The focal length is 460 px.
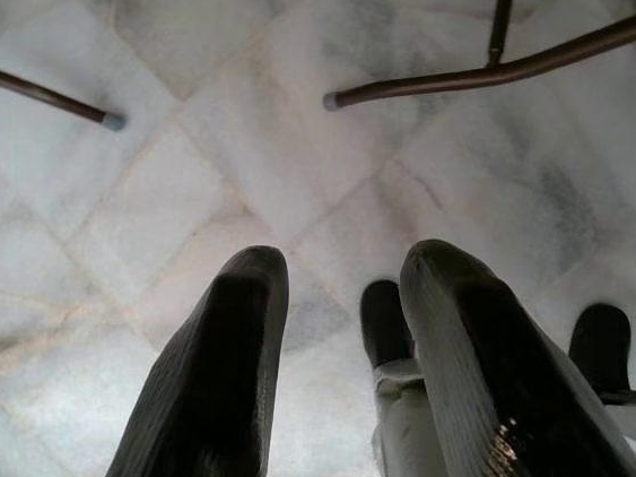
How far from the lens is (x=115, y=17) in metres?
0.734

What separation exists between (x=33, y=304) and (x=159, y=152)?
314 mm

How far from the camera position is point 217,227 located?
0.697 metres

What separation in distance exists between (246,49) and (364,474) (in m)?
0.655

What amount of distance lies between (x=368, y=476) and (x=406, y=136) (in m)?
0.494

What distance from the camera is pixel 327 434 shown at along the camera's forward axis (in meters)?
0.668

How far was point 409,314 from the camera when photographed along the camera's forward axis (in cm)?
9.7

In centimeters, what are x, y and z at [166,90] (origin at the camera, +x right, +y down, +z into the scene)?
(-23.7, -23.1, 71.4)

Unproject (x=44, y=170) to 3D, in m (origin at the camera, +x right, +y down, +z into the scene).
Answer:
(-0.437, -0.109, 0.729)

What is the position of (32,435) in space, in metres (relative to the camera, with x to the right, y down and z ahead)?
(-0.445, 0.307, 0.713)

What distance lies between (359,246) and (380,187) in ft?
0.306

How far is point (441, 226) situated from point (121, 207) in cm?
48.7

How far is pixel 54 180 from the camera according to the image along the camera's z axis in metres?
0.726

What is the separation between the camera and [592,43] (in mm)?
419

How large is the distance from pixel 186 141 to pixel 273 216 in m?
0.180

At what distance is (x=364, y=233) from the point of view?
26.70 inches

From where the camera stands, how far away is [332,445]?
666mm

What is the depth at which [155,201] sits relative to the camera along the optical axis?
0.707m
